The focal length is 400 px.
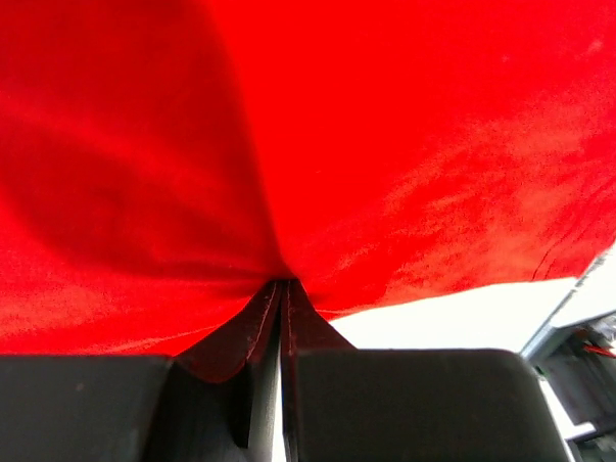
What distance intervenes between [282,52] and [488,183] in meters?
0.090

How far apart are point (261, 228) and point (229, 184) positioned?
19 millimetres

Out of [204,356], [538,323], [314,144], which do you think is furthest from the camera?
[538,323]

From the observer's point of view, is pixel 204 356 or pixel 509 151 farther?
pixel 509 151

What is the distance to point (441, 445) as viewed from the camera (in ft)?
0.099

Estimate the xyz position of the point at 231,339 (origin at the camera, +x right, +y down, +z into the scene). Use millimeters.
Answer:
(-17, 24, 88)

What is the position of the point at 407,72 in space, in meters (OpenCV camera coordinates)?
(0.027, -0.044, 0.111)

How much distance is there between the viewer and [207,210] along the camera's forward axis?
0.125m

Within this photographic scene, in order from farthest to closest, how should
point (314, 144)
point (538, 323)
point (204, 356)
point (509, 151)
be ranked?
point (538, 323) → point (509, 151) → point (314, 144) → point (204, 356)

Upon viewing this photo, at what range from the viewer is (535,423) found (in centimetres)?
3.1

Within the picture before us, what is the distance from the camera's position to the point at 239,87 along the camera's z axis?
4.00 inches

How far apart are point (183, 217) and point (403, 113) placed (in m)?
0.074

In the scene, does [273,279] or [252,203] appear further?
[273,279]

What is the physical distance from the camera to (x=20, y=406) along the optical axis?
31mm

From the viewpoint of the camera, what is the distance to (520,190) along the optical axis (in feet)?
0.503

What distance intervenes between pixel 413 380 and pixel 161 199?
0.338 feet

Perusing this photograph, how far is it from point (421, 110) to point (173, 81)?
0.071 m

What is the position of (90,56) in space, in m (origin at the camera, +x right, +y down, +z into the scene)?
(-0.051, -0.041, 0.092)

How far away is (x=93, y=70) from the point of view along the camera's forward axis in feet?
0.309

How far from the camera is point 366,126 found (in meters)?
0.118

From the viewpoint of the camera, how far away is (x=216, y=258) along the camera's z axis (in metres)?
0.136

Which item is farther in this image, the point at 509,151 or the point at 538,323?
the point at 538,323

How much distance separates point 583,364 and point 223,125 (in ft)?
1.326
